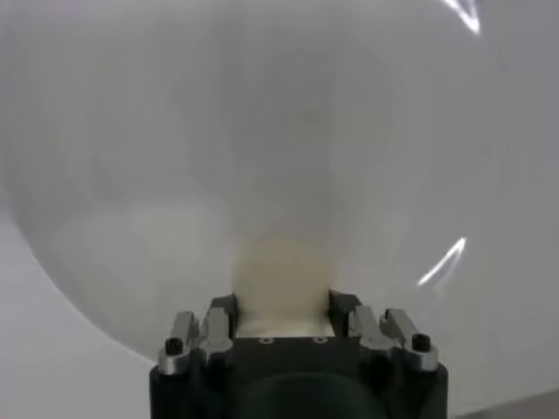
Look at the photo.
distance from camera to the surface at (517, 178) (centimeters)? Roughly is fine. Maybe 31 centimeters.
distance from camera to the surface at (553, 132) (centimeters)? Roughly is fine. Maybe 31 centimeters.
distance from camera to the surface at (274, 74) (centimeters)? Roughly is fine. Maybe 24 centimeters.
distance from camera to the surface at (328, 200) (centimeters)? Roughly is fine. Maybe 26 centimeters.
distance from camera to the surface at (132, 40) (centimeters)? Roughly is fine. Maybe 21 centimeters.
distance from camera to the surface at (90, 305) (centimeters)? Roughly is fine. Maybe 22 centimeters.
